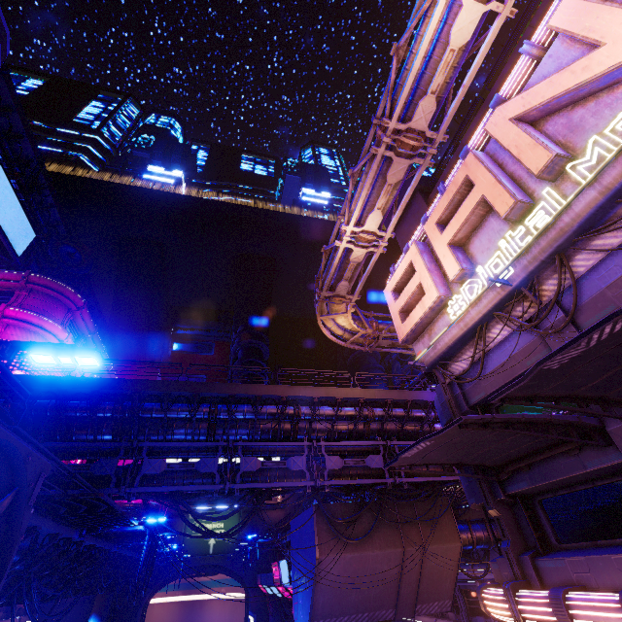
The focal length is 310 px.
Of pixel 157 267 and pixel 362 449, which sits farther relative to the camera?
pixel 157 267

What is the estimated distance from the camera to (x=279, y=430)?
63.0ft

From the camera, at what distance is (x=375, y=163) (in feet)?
44.4

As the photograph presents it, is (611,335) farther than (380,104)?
No

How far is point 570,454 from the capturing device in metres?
8.47

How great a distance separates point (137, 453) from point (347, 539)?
1235 cm

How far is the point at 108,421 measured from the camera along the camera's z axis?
17.3 m

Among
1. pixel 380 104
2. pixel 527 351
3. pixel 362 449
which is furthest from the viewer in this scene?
pixel 362 449

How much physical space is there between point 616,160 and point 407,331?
8.43 m

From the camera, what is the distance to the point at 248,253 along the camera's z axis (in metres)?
72.3

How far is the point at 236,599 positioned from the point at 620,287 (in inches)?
2608

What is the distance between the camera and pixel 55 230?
40.2m

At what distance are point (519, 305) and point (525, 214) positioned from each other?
9.46ft

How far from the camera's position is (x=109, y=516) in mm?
11250

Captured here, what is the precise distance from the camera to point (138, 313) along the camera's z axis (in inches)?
2608

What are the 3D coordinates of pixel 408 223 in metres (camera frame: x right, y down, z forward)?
(6.73, -6.06, 21.42)

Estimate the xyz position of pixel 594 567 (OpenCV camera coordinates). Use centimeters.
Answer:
(706, 638, 775)

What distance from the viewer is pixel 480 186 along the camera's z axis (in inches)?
410

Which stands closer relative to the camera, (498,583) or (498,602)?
(498,602)

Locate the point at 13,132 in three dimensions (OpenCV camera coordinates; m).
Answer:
(-30.01, -17.96, 31.33)

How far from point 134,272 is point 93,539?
2437 inches

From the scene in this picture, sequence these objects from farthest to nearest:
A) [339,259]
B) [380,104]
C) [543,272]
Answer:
[339,259], [380,104], [543,272]

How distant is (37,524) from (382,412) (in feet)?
56.7
